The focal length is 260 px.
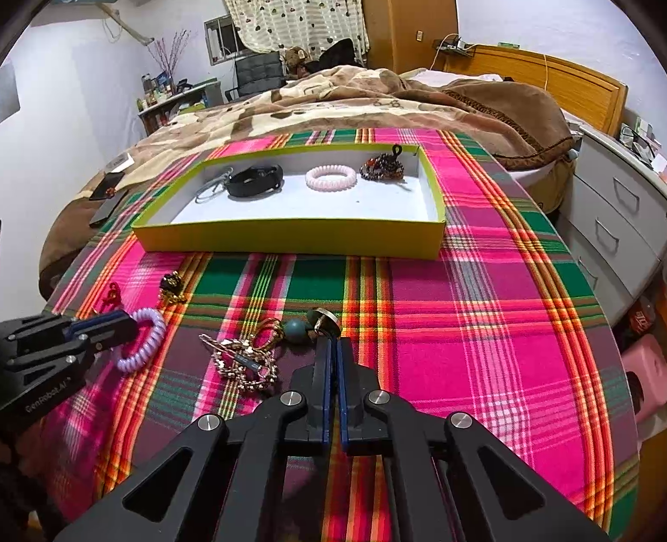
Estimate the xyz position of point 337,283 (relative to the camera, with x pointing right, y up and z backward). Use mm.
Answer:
(3, -8, -174)

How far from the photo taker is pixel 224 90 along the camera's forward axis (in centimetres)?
197.3

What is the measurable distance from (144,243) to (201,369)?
16.4 cm

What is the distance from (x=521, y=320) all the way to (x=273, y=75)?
105.70 inches

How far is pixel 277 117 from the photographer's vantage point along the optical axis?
0.761m

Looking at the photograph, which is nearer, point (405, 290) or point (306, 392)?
point (306, 392)

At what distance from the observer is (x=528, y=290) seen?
15.2 cm

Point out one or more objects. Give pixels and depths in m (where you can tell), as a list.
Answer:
- shallow yellow-green cardboard tray [290, 236]: 0.185 m
- brown patterned blanket [353, 98]: 0.948 m
- pink coil bracelet [330, 178]
- tangled gold chain [242, 360]
- dark beaded bracelet [383, 167]

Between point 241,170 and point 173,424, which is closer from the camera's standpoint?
point 173,424

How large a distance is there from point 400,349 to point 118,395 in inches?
7.41

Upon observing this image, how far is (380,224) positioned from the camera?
0.165m

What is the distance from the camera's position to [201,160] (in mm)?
418

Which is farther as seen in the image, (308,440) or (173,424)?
(173,424)

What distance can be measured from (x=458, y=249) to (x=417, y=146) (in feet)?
0.453

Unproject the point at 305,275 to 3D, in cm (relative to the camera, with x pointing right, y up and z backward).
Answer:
(-1.9, -0.3, -18.2)

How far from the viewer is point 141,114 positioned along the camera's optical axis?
1.632 meters

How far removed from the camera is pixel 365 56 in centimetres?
192.1

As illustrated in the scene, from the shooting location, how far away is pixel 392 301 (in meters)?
0.160
